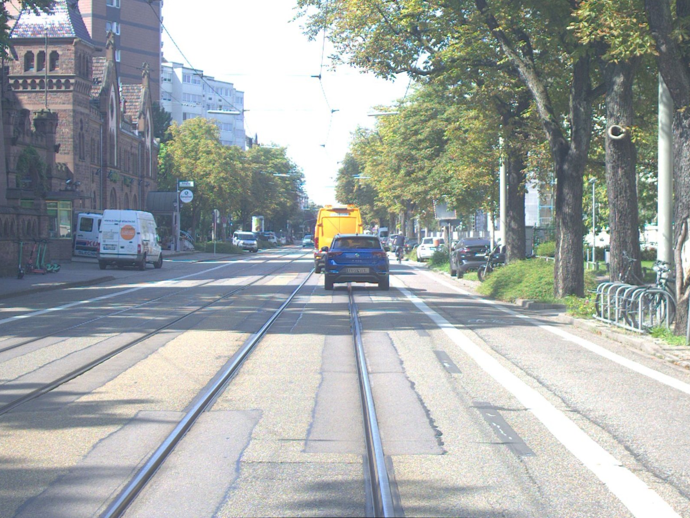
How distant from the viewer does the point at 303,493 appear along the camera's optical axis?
27.9 ft

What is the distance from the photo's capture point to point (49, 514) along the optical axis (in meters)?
7.86

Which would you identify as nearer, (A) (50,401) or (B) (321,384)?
(A) (50,401)

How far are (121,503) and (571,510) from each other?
2.51 meters

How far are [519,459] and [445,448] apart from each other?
60cm

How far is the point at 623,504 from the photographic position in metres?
8.52

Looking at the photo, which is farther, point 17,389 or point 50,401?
point 17,389

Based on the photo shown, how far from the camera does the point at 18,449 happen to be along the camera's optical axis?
10.2 meters

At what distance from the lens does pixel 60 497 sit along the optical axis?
8.41 meters

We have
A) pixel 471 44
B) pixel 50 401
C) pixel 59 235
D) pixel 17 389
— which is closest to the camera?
pixel 50 401

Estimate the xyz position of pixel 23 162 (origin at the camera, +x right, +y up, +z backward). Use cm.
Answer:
(-1566, 469, -7203)

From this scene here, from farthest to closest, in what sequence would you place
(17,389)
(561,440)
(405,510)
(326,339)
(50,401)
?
1. (326,339)
2. (17,389)
3. (50,401)
4. (561,440)
5. (405,510)

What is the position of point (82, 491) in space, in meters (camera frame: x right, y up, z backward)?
(-1.53, -1.34, -8.63)

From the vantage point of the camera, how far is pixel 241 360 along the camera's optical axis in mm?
17668

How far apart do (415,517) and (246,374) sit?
7.94 metres

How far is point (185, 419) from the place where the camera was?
38.9 feet

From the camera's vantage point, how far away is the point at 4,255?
45.4 meters

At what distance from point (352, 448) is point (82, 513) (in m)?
2.86

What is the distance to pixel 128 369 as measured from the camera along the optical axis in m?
16.1

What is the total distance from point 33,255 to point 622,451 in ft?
134

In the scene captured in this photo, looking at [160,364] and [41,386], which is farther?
[160,364]

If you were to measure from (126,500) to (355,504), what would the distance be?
1.32 meters

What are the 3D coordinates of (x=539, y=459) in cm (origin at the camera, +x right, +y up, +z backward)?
(131, -134, -996)
